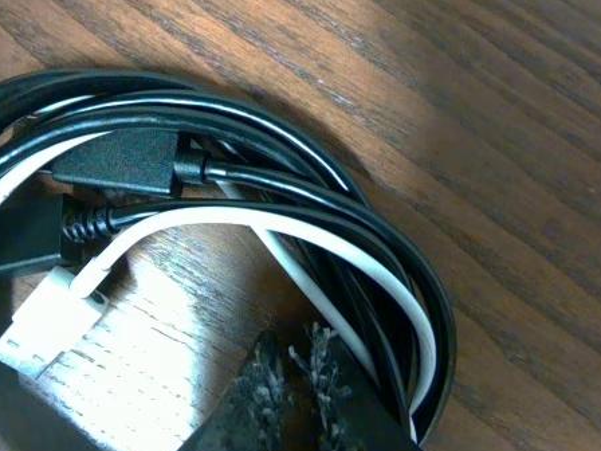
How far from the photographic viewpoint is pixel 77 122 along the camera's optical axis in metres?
0.085

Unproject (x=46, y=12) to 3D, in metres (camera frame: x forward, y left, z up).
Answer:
(0.096, 0.058, 0.049)

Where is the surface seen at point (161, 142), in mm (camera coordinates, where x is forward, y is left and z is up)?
(87, 28, 17)

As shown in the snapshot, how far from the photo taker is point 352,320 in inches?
3.65

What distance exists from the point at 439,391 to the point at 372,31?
0.262ft

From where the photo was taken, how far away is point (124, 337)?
98 millimetres

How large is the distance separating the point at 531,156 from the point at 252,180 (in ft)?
0.206

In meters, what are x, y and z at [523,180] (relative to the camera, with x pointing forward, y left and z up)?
(0.099, -0.050, 0.010)

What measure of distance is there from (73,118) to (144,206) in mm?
23

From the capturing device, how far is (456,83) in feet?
0.321

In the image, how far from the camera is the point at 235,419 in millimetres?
66

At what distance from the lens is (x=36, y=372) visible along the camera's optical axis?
3.77 inches

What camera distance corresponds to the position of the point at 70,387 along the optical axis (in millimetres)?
98

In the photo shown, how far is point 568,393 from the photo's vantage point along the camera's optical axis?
10.0 centimetres

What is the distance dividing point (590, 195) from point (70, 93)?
0.115 meters

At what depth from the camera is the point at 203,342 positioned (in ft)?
0.323

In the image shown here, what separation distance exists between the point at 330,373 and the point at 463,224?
0.149 feet
